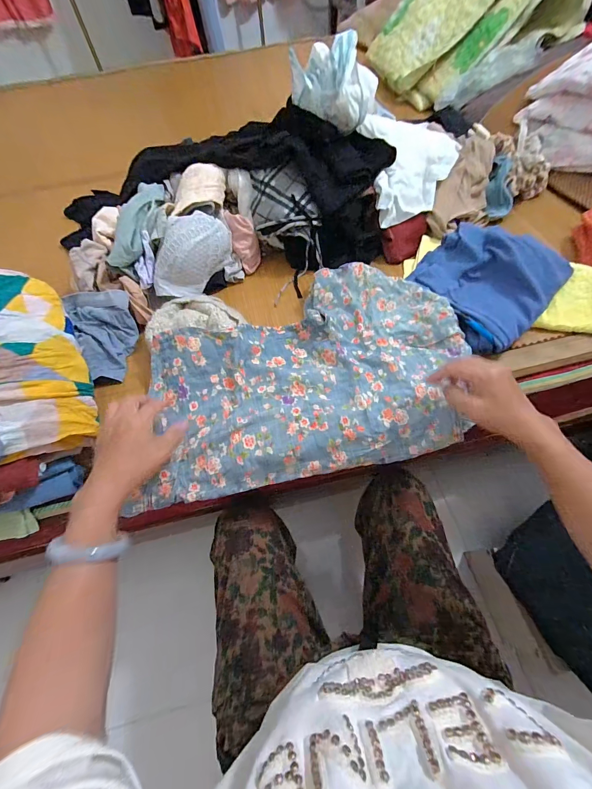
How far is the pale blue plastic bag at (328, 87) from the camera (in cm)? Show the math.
Endpoints: (346, 31), (345, 133)
Actual size ≈ 18.5 cm
Apparent size = √((346 - 345)² + (133 - 31)²) = 102 px
Focal length ≈ 320 px
Depth = focal length · actual size / apparent size = 320 · 18.5 / 102 = 58.0 cm
